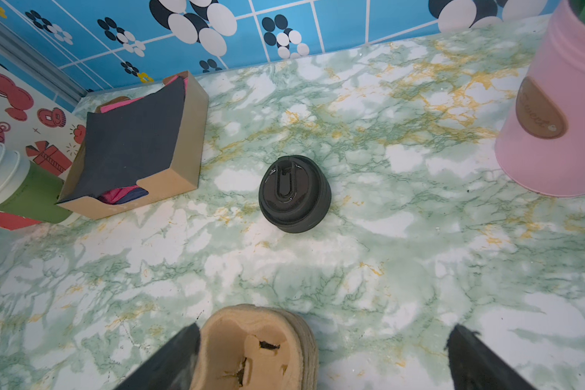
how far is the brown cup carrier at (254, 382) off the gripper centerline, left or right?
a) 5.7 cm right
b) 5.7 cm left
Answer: b
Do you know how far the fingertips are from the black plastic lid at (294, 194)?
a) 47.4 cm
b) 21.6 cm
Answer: b
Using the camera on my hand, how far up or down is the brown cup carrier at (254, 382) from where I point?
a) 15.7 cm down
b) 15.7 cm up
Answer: a
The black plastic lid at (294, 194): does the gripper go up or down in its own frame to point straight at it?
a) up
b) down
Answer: b
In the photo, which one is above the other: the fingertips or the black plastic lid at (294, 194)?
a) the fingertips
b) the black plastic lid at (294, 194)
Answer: b
